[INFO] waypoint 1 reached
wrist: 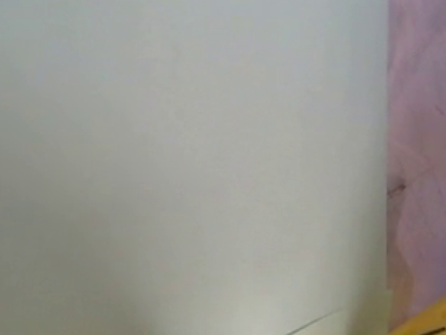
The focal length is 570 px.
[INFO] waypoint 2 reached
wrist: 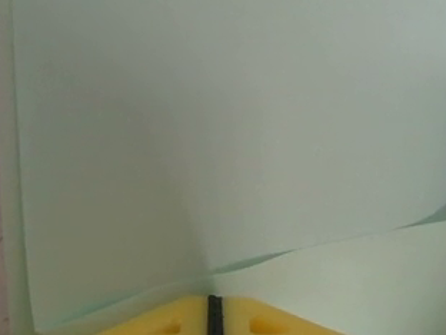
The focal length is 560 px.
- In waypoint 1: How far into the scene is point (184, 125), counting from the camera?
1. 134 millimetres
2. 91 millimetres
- 2
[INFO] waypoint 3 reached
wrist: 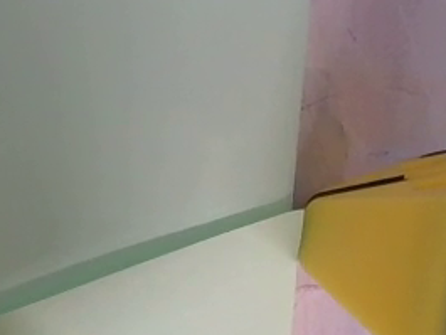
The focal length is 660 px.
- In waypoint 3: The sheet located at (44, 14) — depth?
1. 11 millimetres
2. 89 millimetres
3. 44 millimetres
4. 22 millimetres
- 2
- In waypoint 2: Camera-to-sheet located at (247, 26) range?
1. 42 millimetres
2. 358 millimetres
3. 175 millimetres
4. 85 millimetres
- 4
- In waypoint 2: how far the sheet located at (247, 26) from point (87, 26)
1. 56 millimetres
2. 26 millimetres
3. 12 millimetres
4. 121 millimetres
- 2
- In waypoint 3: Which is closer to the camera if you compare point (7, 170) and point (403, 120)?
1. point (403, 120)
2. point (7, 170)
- 2
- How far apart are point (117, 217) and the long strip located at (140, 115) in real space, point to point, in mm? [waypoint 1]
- 16 millimetres.
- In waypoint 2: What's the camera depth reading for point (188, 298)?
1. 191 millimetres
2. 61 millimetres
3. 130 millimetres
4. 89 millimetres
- 4
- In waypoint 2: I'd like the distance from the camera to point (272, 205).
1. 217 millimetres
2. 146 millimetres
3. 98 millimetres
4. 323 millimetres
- 3
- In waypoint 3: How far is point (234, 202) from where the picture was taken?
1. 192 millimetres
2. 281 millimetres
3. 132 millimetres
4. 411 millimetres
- 3
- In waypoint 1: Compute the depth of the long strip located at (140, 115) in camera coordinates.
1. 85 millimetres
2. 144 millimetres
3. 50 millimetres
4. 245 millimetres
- 1
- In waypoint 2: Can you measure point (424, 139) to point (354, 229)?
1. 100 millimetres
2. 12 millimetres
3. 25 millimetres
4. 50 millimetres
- 3
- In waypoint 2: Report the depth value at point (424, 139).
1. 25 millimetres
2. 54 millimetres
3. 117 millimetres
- 3
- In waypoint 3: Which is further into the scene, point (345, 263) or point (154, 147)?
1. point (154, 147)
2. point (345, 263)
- 2
